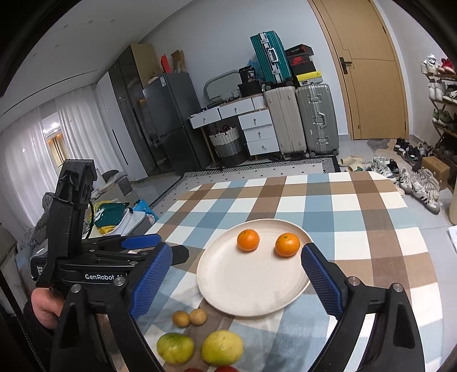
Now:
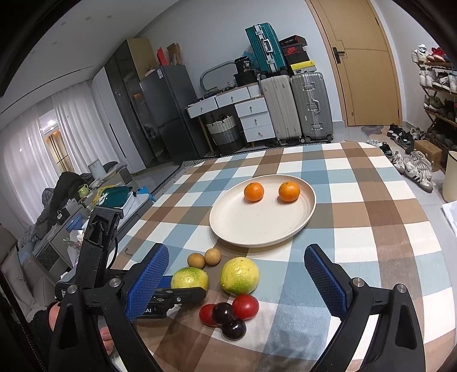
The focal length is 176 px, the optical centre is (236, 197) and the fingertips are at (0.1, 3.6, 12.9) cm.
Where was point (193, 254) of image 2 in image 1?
[178, 312]
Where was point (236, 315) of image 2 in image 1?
out of view
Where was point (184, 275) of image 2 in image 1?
[169, 344]
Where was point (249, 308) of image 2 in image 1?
out of view
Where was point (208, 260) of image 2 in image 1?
[193, 321]
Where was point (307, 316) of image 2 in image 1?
out of view
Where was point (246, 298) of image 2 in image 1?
[226, 368]
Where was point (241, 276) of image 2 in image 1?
[222, 355]
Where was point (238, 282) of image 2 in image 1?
[219, 360]
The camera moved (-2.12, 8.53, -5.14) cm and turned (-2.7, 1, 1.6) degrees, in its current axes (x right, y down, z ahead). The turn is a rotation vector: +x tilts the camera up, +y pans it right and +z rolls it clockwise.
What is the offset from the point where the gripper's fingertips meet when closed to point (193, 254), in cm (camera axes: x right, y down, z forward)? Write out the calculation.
Same point in image 1: (178, 312)
Lens distortion: too large to triangulate
Depth by eye ≈ 29.8 cm
Right of the camera ≈ -7.8 cm
Down from the camera ≈ 10.1 cm
From the fingertips = (right, down, depth) − fingertips = (-7.8, 10.1, 29.8) − (0.1, 3.6, 12.9) = (-7.9, 6.5, 16.9) cm
Is that point where the fingertips would close? no
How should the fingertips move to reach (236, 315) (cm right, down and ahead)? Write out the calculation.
Same point in image 1: out of view, so can't triangulate
Depth by eye ≈ 18.4 cm
Right of the camera ≈ 0.0 cm
Down from the camera ≈ 14.7 cm
From the fingertips = (right, down, depth) − fingertips = (0.0, 14.7, 18.4) − (0.1, 3.6, 12.9) = (-0.1, 11.1, 5.5) cm
Is that point where the fingertips would close? no
